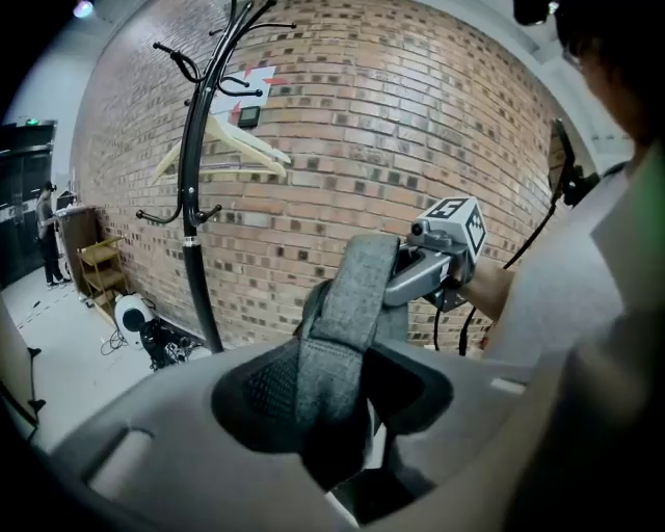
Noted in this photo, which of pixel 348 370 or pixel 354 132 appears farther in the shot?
pixel 354 132

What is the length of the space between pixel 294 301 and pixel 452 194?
2.796 ft

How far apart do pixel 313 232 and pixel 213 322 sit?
475 millimetres

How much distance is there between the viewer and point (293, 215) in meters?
0.59

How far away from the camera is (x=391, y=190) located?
1.773ft

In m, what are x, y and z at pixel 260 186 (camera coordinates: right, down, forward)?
(-0.289, -0.311, 0.553)

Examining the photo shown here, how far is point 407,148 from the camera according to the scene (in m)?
0.48

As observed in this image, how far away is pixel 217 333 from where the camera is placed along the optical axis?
0.42 m

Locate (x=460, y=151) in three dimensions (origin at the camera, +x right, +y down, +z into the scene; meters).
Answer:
(0.528, -0.471, 0.456)

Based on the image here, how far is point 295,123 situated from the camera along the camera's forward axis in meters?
0.46

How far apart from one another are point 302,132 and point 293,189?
0.735 feet

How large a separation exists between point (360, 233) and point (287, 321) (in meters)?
0.58

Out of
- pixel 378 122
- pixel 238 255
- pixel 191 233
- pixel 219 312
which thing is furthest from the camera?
pixel 219 312

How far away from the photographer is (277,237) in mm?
626

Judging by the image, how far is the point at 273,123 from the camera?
0.46m

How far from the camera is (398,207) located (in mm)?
561

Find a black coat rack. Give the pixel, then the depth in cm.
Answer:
(193,208), 28.0 cm
